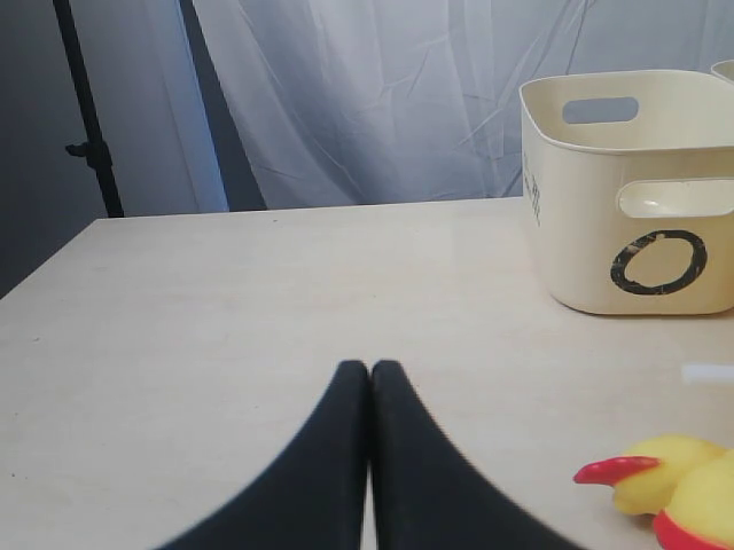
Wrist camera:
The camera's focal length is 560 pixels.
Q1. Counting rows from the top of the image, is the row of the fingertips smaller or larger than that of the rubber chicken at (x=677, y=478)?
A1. Smaller

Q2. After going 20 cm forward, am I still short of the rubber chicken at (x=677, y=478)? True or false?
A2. False

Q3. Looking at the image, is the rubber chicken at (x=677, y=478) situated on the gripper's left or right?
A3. right

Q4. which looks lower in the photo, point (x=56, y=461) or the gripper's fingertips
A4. Point (x=56, y=461)

